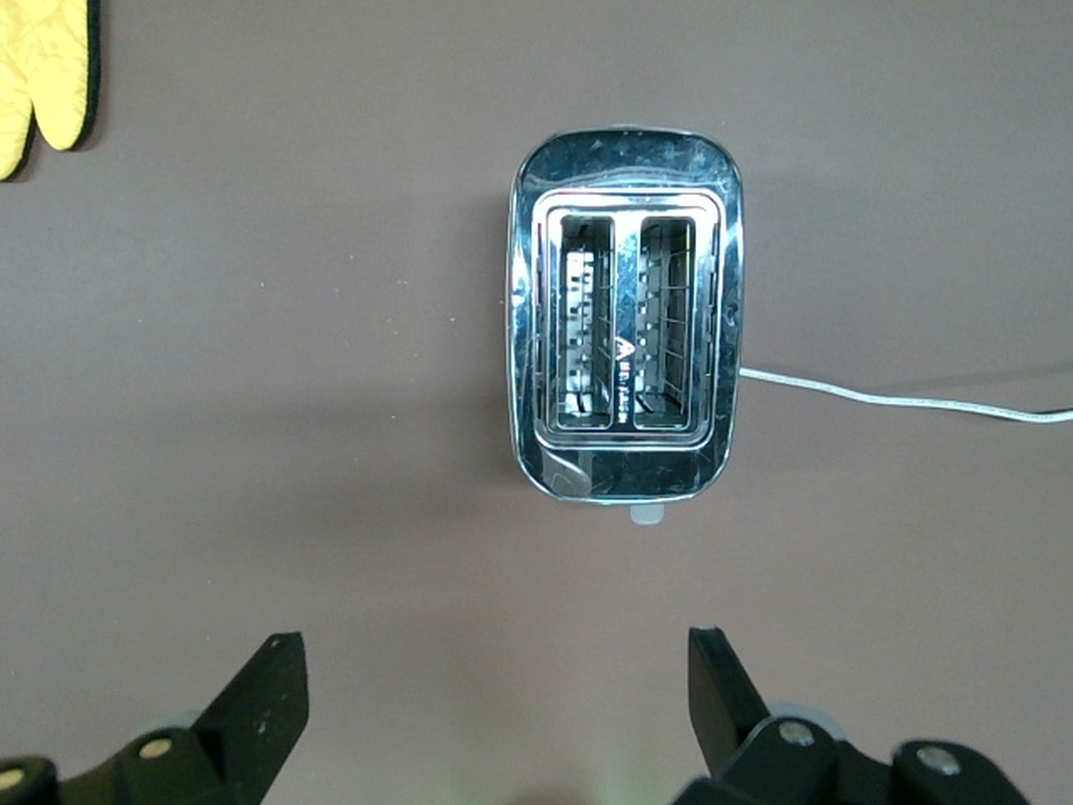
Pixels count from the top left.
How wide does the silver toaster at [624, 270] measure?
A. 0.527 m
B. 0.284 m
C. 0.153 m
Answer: C
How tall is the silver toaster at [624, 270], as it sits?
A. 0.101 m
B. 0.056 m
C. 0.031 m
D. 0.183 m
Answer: D
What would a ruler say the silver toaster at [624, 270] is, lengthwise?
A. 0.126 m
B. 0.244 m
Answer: B
